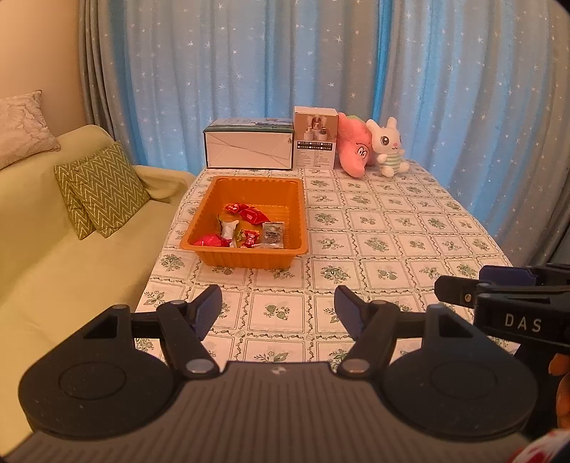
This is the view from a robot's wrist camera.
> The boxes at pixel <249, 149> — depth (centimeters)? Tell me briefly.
Around 78.6 cm.
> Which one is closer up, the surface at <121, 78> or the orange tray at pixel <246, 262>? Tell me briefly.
That's the orange tray at pixel <246, 262>.
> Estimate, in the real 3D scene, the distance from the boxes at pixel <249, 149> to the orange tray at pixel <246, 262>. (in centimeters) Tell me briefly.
Around 44.1 cm.
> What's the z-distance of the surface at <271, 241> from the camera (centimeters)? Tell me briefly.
Around 50.5 cm.
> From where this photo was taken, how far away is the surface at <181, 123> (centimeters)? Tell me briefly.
The surface at <181, 123> sits about 122.3 cm away.
